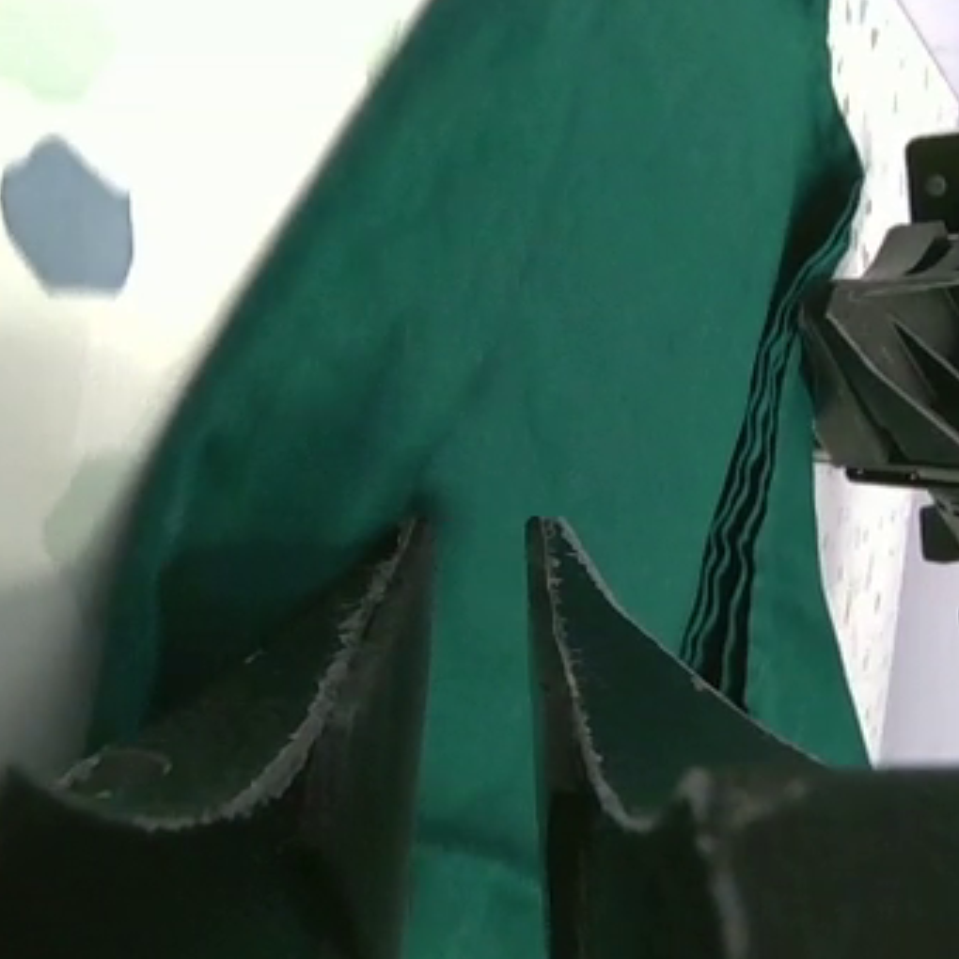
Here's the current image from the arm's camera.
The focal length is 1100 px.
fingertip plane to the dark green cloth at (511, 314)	3.4 centimeters
